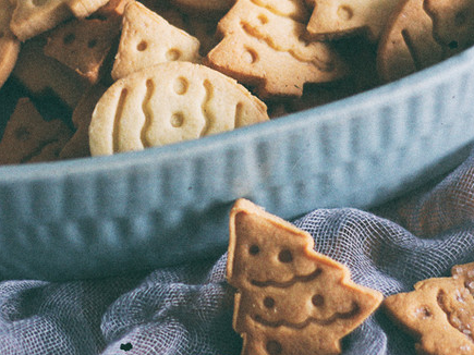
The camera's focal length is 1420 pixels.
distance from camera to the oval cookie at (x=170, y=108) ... 42.5 centimeters
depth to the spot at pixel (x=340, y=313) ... 40.1 centimeters
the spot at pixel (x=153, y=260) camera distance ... 42.7 centimeters
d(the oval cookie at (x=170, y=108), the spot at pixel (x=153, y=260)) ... 4.6 centimeters
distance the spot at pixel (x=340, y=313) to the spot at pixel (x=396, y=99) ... 6.2 centimeters
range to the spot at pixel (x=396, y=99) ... 40.1 centimeters
